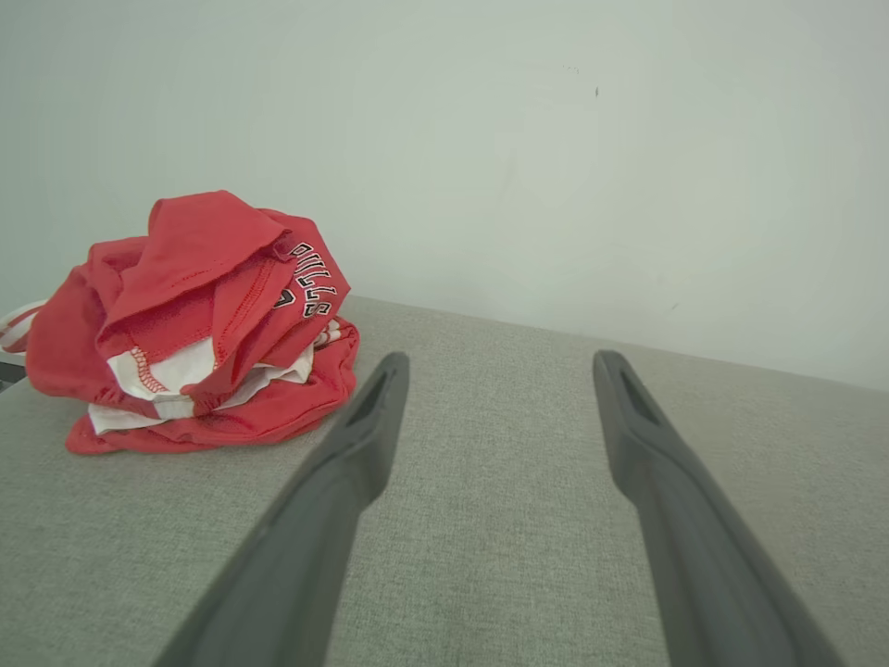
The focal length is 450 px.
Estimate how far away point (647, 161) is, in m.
0.554
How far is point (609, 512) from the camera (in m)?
0.266
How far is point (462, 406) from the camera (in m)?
0.328
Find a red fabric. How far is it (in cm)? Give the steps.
Location: (224, 279)
Edge pixels: (175, 198), (202, 448)
Size in the image = sqrt((202 - 175)**2 + (448 - 198)**2) = 251 px
Physical size ~ 15.1 cm
Depth = focal length * physical size / size in the image = 450 * 15.1 / 251 = 27.1 cm
